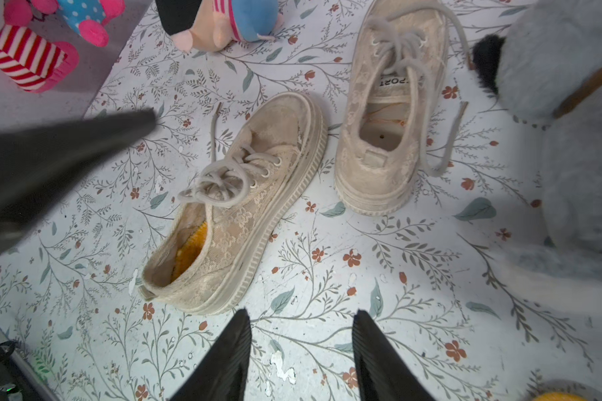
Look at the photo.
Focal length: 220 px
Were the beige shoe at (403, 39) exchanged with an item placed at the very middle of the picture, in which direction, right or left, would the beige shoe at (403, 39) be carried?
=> Left
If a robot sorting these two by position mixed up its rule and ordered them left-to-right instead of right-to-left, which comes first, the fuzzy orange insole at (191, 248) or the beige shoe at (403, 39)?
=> The fuzzy orange insole
